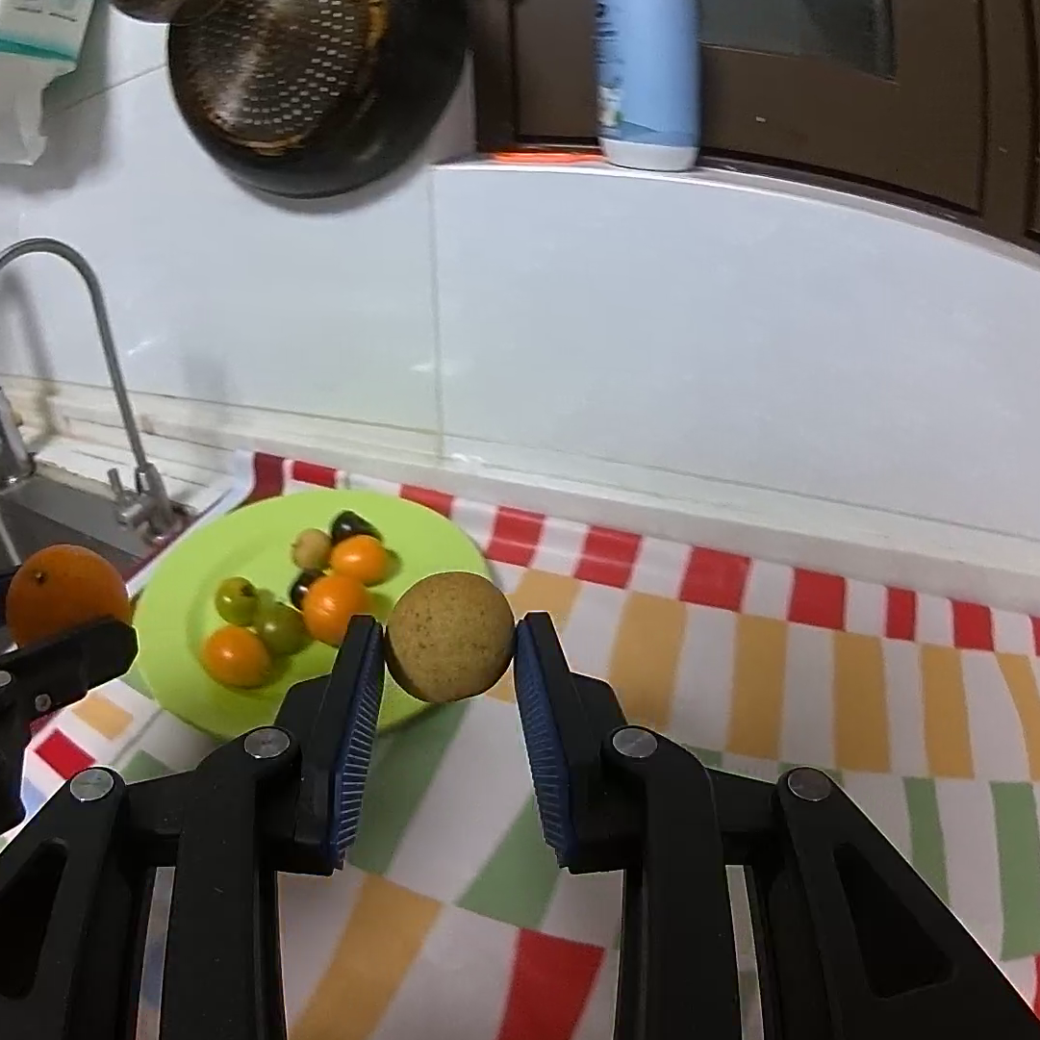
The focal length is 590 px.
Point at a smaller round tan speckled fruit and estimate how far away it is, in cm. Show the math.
Location: (451, 635)
Endpoints: (447, 703), (451, 570)
Span in the image = sqrt((451 - 447)^2 + (703 - 570)^2) = 133 px
Physical span: about 2.7 cm
Distance from the camera = focal length * physical span / span in the image = 590 * 2.7 / 133 = 12.0 cm
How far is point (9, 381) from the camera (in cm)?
62.9
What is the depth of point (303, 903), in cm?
19.8
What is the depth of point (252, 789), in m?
0.07
